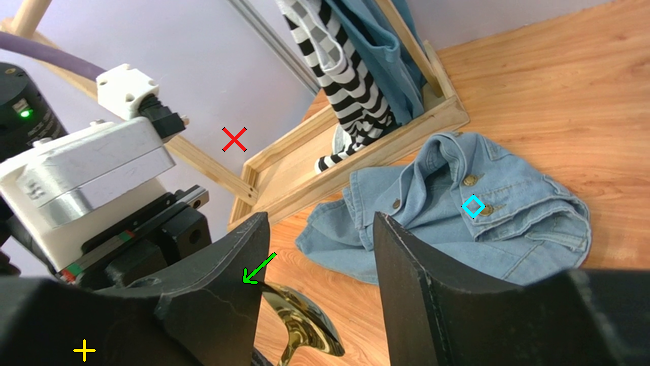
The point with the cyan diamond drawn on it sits 0.410 metres from the camera.
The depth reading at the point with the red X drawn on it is 0.918 metres.
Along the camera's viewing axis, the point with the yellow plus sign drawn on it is 0.040 metres out.
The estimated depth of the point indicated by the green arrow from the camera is 0.103 metres.
